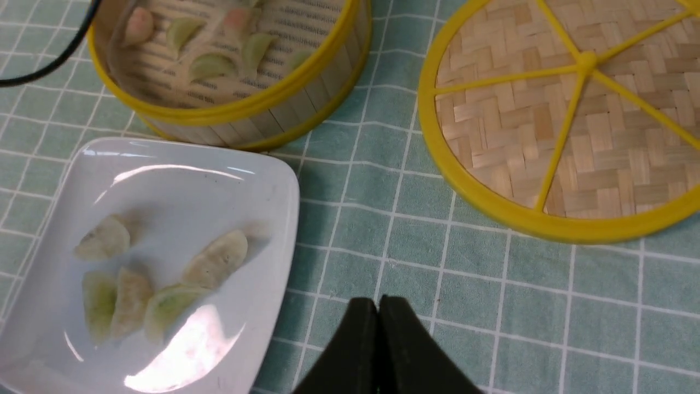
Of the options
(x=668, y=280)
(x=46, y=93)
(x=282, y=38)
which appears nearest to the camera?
(x=668, y=280)

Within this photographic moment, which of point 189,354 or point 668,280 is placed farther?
point 189,354

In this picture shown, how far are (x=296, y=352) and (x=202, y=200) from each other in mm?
164

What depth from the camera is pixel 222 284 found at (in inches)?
16.55

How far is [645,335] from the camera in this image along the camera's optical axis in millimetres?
352

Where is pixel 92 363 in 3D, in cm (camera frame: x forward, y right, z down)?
(41.9, -22.5, 13.3)

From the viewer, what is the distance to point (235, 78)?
0.461m

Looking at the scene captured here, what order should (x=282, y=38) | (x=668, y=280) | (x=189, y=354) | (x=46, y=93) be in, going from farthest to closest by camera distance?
(x=46, y=93), (x=282, y=38), (x=189, y=354), (x=668, y=280)

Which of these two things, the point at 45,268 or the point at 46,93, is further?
the point at 46,93

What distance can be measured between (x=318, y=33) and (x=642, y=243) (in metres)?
0.325

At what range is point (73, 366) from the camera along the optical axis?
421 mm

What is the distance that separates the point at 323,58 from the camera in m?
0.410

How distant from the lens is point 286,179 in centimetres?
42.5

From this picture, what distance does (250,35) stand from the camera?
46.8 cm

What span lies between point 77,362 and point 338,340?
0.418 m

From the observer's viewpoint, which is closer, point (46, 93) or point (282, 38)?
point (282, 38)

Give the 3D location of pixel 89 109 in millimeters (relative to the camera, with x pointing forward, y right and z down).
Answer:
(535, -291, -103)

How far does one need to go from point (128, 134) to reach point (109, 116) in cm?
3.7

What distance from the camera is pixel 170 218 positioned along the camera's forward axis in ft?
1.491

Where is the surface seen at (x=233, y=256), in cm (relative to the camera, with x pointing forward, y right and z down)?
(41.7, -10.7, 4.2)

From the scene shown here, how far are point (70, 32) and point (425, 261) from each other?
19.80 inches

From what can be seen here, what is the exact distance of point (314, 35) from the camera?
45.9cm

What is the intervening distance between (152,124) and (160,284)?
5.79 inches
